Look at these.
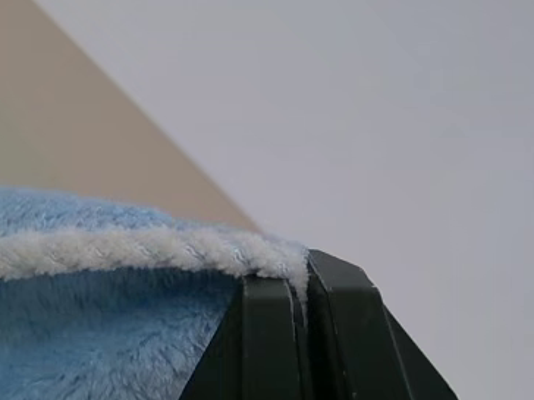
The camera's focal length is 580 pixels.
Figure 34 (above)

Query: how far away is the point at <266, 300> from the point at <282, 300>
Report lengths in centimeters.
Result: Roughly 0.2cm in a straight line.
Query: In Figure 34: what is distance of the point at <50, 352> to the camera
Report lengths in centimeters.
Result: About 9.1cm from the camera.
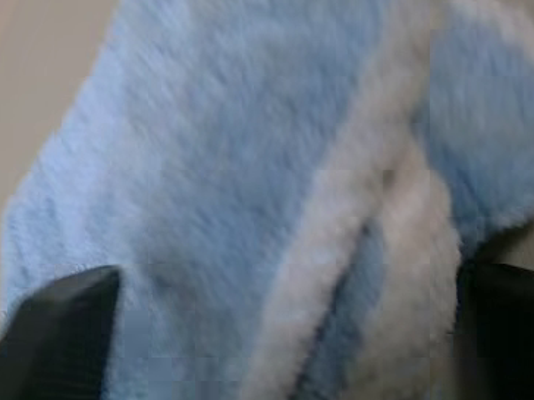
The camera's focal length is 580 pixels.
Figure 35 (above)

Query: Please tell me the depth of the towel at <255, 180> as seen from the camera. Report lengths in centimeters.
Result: Maybe 8.6cm.
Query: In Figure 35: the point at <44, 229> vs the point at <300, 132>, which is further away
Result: That would be the point at <44, 229>.
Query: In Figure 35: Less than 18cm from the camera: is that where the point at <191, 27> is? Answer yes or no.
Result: yes
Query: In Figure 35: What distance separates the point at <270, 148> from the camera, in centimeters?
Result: It's 8.5cm away.
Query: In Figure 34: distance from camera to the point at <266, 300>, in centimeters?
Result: Approximately 7.7cm.
